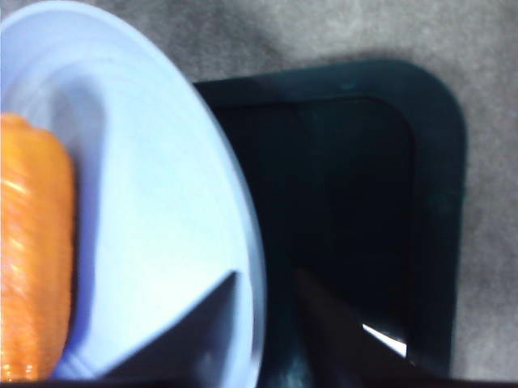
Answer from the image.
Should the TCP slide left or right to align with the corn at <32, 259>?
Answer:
Should be left.
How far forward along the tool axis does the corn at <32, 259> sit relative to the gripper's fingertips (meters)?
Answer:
Estimated 0.030 m.
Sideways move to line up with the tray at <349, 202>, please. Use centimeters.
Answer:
2.6 cm to the right or so.
